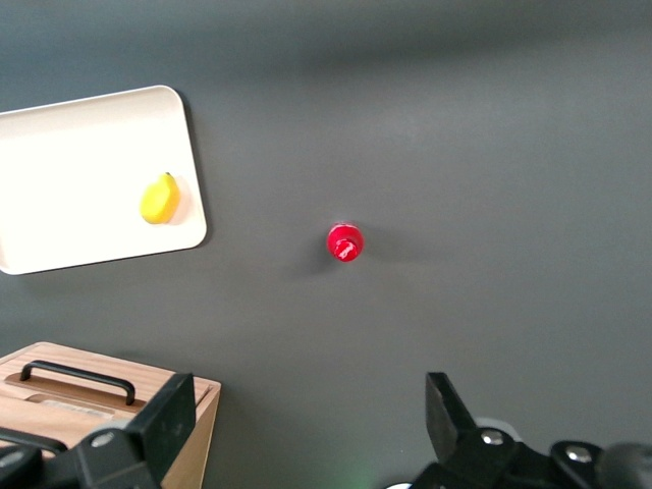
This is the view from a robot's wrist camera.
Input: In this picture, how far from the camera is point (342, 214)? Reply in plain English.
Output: Point (342, 214) has a depth from the camera of 25.7 inches.
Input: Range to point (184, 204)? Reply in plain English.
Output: The estimated depth of point (184, 204) from the camera is 25.7 inches.
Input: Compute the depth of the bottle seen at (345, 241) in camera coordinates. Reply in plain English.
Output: Along the camera's viewing axis, the bottle seen at (345, 241) is 20.9 inches out.
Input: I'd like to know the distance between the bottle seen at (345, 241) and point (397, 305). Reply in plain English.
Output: The 3D distance between the bottle seen at (345, 241) and point (397, 305) comes to 7.9 inches.
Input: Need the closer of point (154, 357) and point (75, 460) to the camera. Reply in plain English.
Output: Of point (154, 357) and point (75, 460), the camera is closer to point (75, 460).
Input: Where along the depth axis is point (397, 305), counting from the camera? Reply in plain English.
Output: The distance between the lens and point (397, 305) is 26.4 inches.
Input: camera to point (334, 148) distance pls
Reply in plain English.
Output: Point (334, 148) sits 25.2 inches from the camera.
